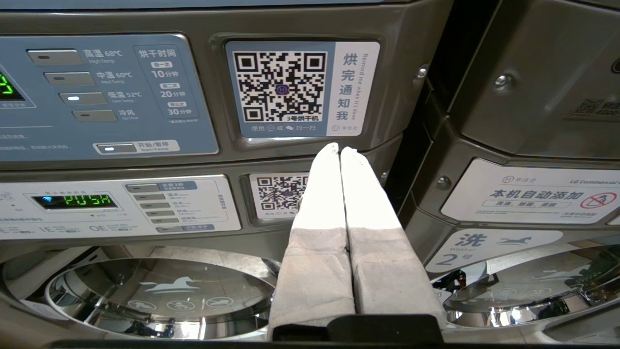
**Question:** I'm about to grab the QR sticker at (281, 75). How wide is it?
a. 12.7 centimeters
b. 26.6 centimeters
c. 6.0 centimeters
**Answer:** c. 6.0 centimeters

